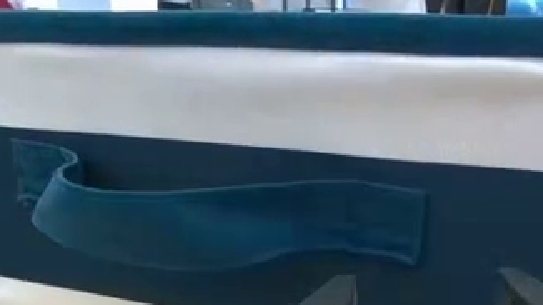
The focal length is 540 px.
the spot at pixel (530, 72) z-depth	5.9 in
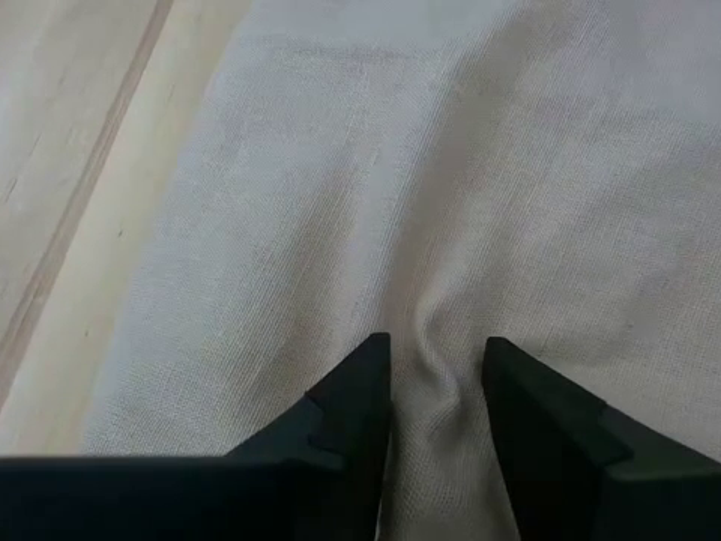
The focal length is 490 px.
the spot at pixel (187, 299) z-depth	4.9 in
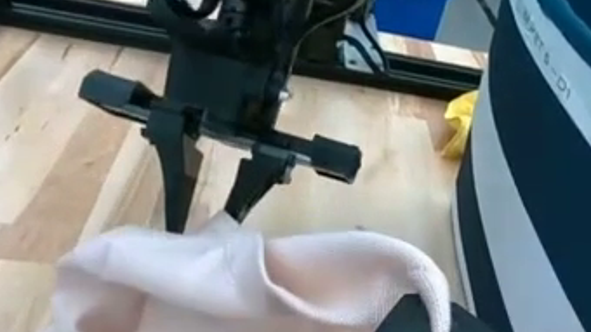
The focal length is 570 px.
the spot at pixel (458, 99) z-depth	25.4 in
